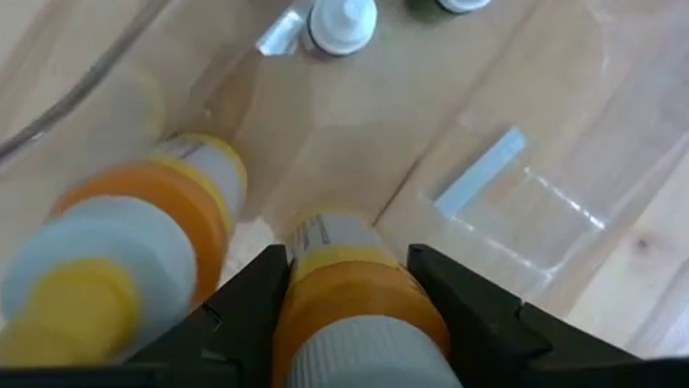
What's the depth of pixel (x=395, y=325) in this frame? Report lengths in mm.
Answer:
71 millimeters
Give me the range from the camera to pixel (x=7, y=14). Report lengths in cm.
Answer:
14.2 centimeters
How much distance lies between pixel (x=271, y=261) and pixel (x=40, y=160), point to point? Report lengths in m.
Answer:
0.110 meters
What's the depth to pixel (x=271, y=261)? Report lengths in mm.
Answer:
95 millimeters
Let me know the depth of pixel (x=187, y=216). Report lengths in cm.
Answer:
9.4 centimeters
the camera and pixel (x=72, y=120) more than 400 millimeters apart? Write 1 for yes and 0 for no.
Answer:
0
